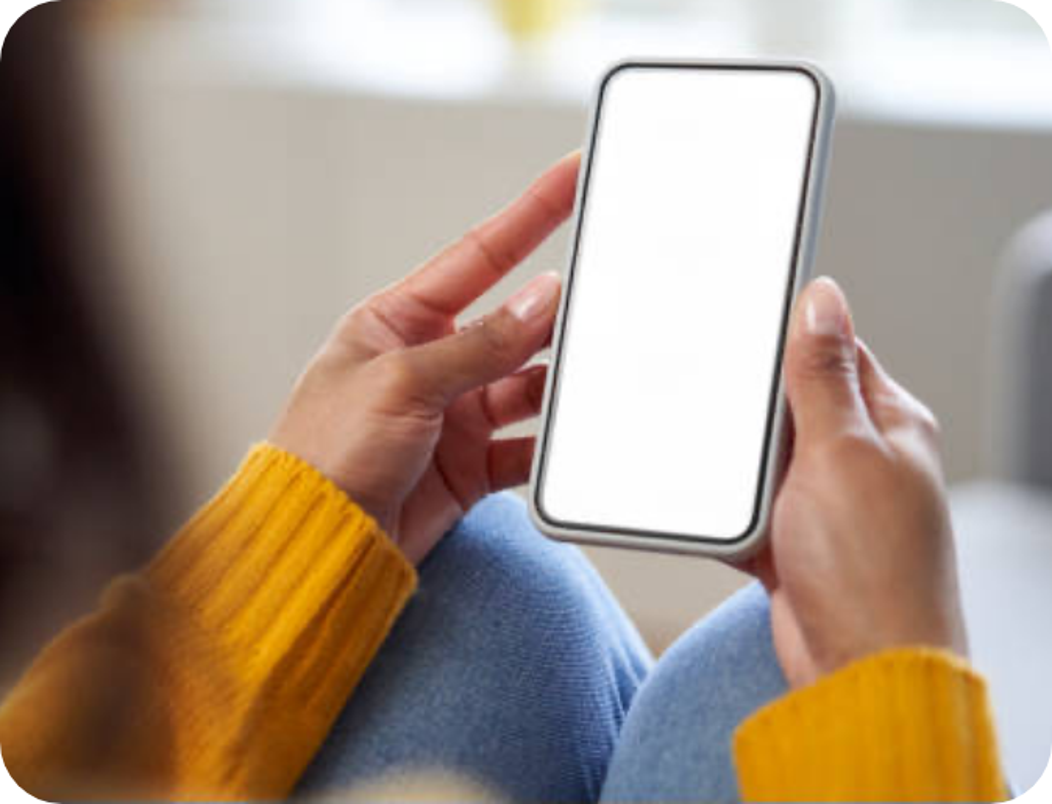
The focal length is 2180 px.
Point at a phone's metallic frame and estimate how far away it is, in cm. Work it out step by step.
Position in the image: (778, 392)
Edge pixels: (642, 547), (759, 60)
Size in pixels = sqrt((759 - 642)**2 + (547 - 60)**2) = 501 px
True size ~ 14.5 cm
Distance from the camera = focal length * true size / size in pixels = 2180 * 14.5 / 501 = 63.1 cm
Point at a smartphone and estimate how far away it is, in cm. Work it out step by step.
Position in the image: (679, 305)
Edge pixels: (632, 544), (731, 61)
Size in pixels = sqrt((731 - 632)**2 + (544 - 61)**2) = 493 px
True size ~ 14.7 cm
Distance from the camera = focal length * true size / size in pixels = 2180 * 14.7 / 493 = 65.0 cm
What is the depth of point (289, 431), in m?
0.668
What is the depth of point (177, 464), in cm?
44.6
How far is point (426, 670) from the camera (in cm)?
64.1
